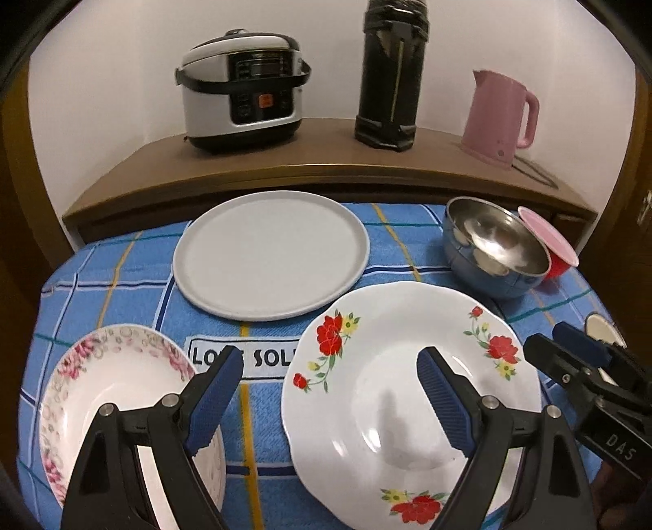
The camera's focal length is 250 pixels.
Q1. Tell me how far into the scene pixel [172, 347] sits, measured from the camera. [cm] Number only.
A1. 13.5

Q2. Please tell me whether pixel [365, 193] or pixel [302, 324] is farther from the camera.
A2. pixel [365, 193]

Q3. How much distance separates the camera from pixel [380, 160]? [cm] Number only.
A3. 33.8

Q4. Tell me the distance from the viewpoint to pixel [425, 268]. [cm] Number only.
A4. 24.2

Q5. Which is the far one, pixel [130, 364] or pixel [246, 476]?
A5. pixel [130, 364]

